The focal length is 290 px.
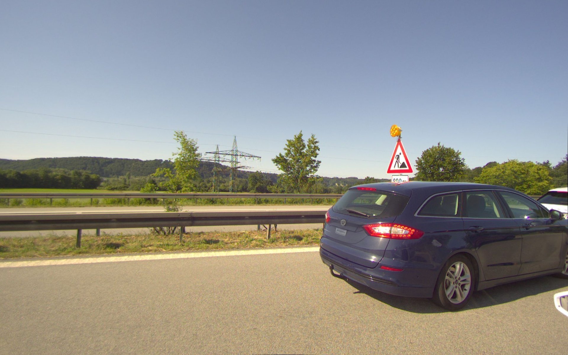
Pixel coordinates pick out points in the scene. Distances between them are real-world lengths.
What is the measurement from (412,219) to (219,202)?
1708 centimetres

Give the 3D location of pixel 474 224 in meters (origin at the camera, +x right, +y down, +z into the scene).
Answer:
(2.34, 0.53, 3.62)

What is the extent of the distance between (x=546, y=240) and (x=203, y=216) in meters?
5.96

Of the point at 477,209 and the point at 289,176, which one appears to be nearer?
the point at 477,209

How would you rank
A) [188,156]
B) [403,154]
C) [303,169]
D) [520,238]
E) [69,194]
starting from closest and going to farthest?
[520,238], [403,154], [69,194], [188,156], [303,169]

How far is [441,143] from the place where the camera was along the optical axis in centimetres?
3667

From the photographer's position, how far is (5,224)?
5.26 metres

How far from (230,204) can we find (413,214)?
50.7 ft

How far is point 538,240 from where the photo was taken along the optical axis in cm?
414

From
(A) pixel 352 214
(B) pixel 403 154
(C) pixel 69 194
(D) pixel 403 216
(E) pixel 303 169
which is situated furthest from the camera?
(E) pixel 303 169

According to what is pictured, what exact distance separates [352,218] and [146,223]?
14.2 ft

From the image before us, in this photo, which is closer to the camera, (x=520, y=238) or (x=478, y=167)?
(x=520, y=238)

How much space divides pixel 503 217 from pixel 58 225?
24.2 feet

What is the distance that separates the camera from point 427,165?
37.4m

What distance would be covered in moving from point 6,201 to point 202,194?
12457mm

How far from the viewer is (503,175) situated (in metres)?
38.8

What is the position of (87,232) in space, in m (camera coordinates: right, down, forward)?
(-4.93, 1.27, 7.22)

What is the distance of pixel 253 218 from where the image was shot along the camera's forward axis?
657 centimetres

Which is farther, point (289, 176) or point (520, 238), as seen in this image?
point (289, 176)

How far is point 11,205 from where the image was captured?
15.9 metres

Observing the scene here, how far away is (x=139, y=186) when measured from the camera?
67.5 ft

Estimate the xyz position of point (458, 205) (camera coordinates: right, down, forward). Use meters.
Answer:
(2.17, 0.31, 3.67)

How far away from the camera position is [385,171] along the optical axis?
9.18 m
